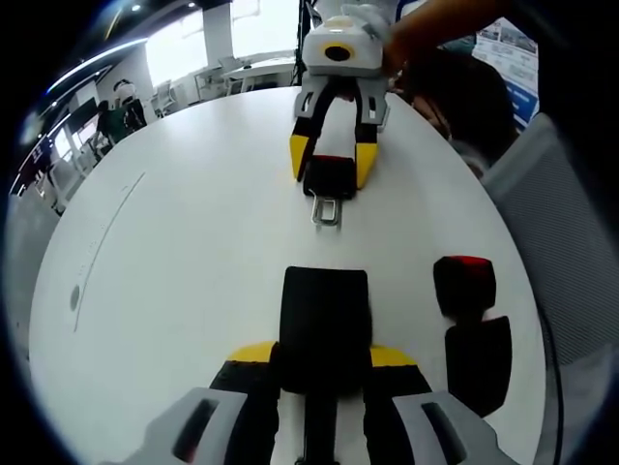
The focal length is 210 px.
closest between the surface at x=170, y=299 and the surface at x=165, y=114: the surface at x=170, y=299
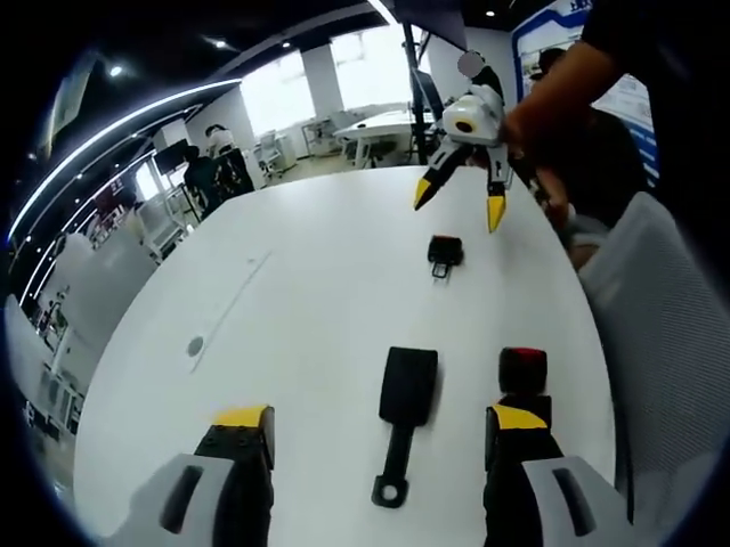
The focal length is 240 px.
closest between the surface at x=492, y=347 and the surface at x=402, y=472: the surface at x=402, y=472
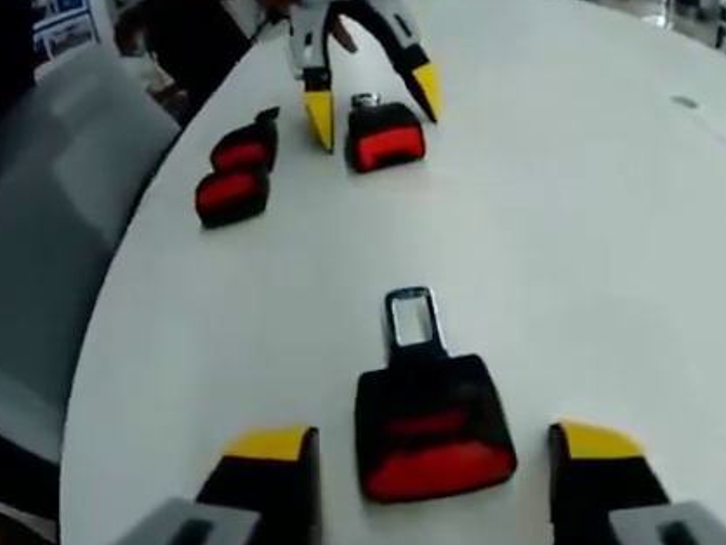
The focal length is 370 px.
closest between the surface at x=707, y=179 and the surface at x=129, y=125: the surface at x=707, y=179
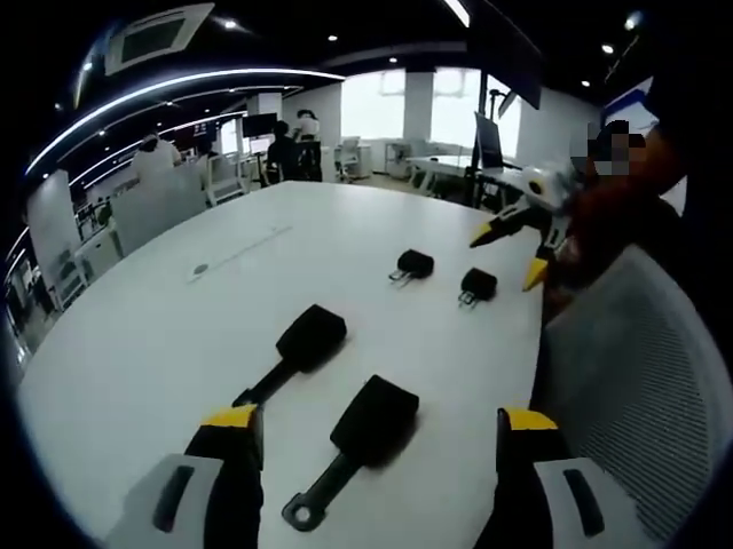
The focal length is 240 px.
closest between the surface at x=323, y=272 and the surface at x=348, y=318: the surface at x=348, y=318
